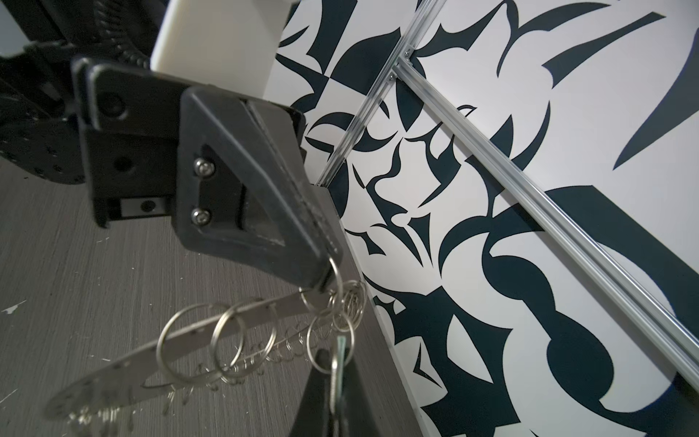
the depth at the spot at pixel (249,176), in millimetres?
86 mm.
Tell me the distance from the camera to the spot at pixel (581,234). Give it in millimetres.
334 mm.
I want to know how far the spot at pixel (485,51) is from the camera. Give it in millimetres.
476 mm.
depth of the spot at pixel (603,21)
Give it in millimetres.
349 mm.
